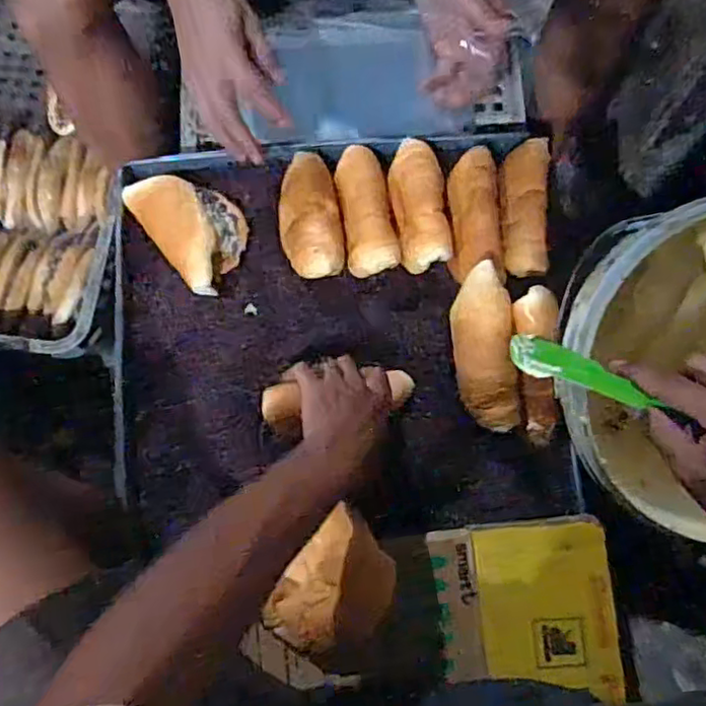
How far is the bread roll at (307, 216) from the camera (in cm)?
67.4
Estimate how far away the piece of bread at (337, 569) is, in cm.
58.8
